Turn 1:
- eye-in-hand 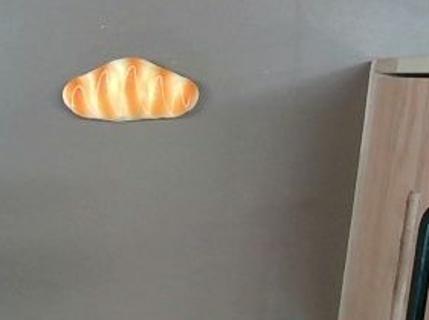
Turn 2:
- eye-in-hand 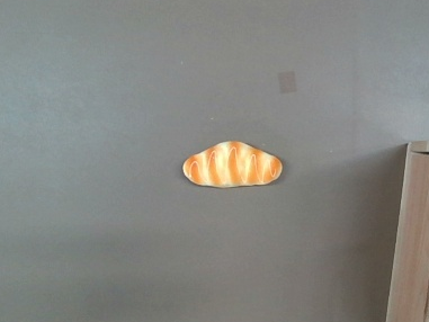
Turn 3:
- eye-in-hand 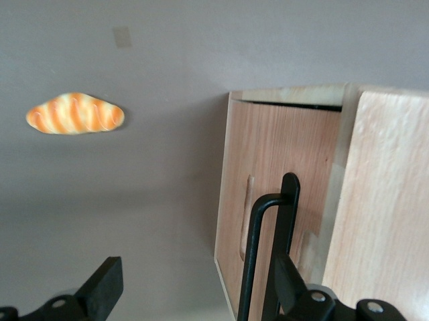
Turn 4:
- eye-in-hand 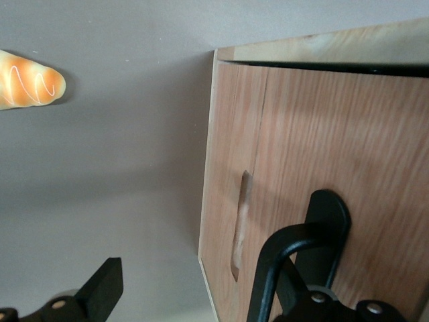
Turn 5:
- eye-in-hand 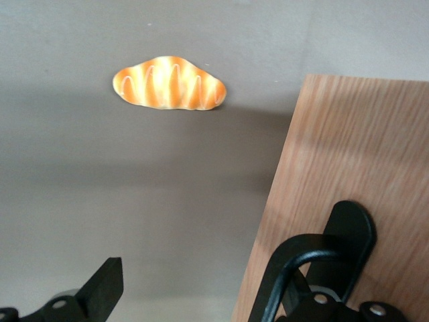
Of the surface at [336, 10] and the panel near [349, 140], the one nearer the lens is the panel near [349, 140].
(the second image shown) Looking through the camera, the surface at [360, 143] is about 0.604 metres away.
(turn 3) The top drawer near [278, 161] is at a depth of 0.260 metres.
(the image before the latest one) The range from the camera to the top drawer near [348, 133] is 0.120 metres.
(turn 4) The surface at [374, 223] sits 0.107 metres from the camera.
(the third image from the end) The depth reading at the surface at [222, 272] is 0.464 metres.
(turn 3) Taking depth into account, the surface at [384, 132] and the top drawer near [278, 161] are 0.112 metres apart.
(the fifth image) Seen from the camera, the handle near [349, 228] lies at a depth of 0.131 metres.
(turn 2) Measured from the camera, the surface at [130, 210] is 0.653 metres away.
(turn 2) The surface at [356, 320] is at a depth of 0.607 metres.
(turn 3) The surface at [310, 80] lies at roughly 0.485 metres from the camera.
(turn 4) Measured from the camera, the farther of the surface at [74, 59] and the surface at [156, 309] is the surface at [156, 309].
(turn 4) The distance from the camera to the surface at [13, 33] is 0.278 metres.
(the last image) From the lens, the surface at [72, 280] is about 0.418 metres away.
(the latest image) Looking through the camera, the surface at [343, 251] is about 0.129 metres away.
